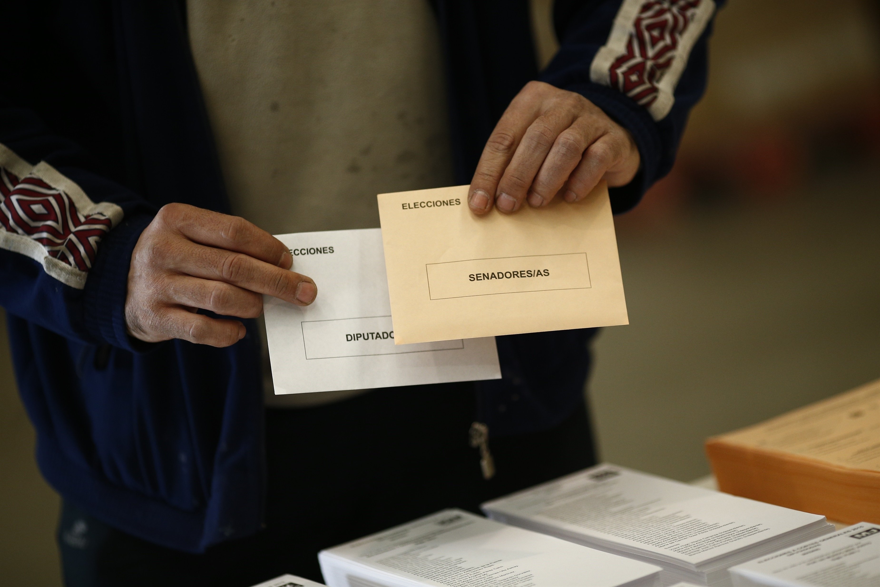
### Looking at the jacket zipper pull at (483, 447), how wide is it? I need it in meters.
approx. 0.014 m

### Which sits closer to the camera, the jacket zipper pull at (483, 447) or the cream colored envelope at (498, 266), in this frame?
the cream colored envelope

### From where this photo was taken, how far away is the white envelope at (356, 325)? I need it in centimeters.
approx. 73.1 cm

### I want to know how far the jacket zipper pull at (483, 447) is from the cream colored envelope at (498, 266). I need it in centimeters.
approx. 24.7 cm

